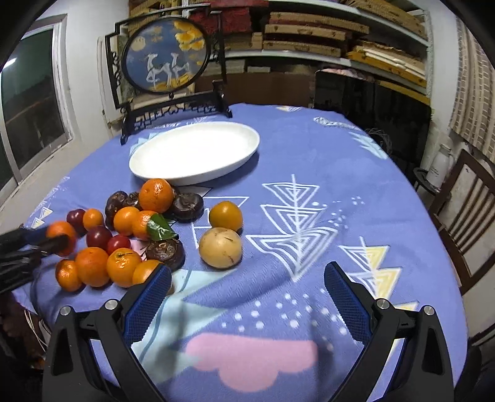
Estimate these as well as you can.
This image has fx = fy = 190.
If this photo were flipped vertically, which side would the black stand @ column 168, row 58 be on, right or left?
left
Should someone behind the camera, looking the same way, grab the black stand @ column 168, row 58 with their right or left hand if they want to reach across their body?
right
